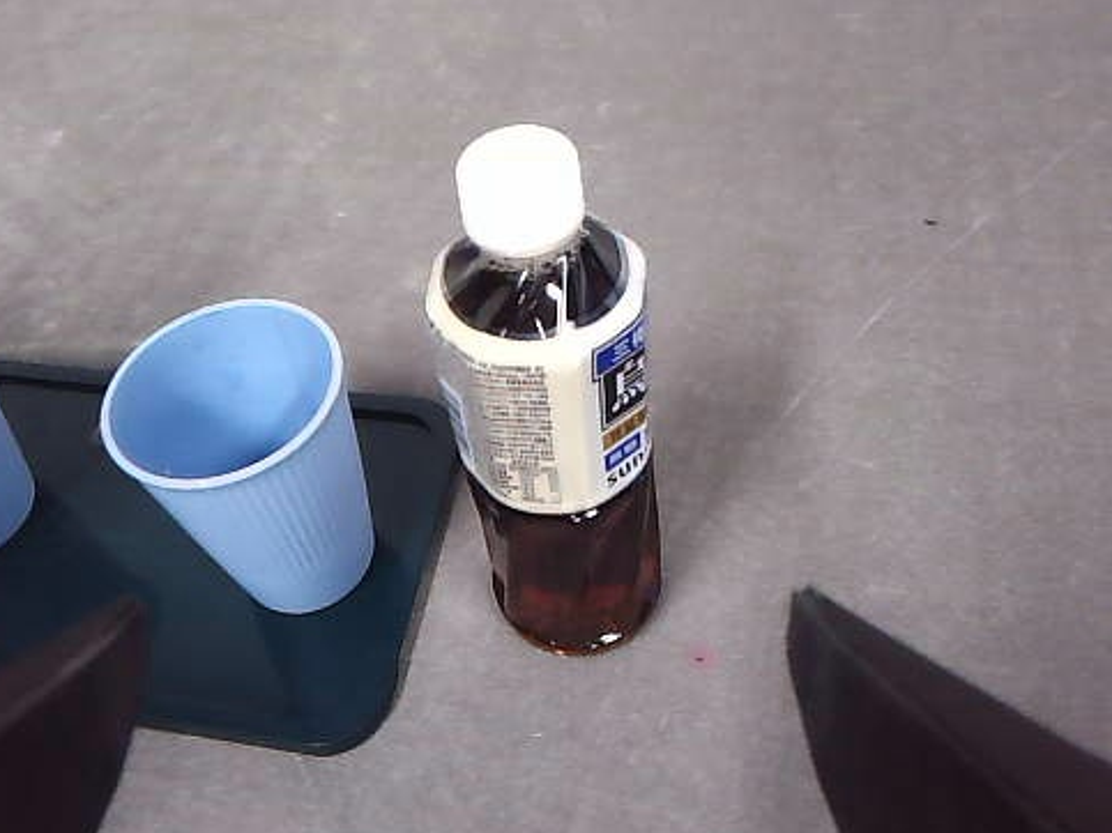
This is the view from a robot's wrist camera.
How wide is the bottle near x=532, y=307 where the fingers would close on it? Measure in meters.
Approximately 0.057 meters.
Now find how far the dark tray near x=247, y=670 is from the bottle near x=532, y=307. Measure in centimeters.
Roughly 21.1 centimeters.
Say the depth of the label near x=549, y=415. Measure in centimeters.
It's 27.8 centimeters away.
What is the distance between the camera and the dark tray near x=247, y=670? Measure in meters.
Estimated at 0.395 meters.
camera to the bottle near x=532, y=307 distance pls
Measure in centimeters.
Around 26.1 centimeters.
